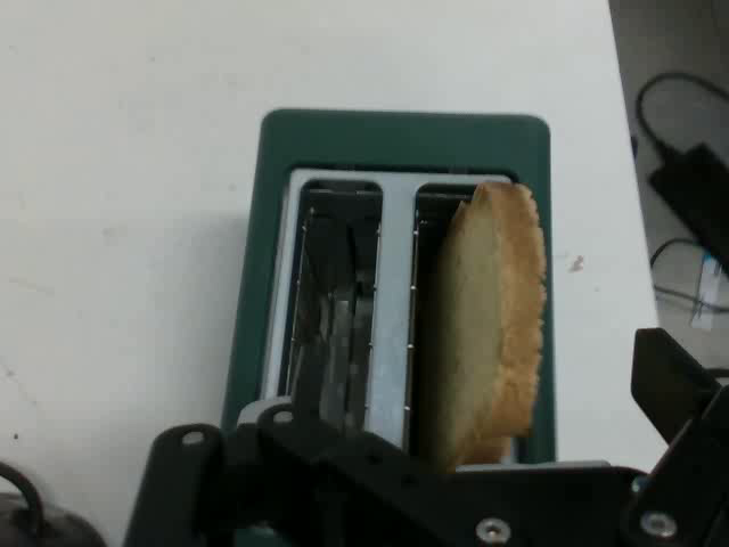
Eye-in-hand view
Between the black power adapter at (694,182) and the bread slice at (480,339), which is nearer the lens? bread slice
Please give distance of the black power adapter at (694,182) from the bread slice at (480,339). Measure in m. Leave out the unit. 0.941
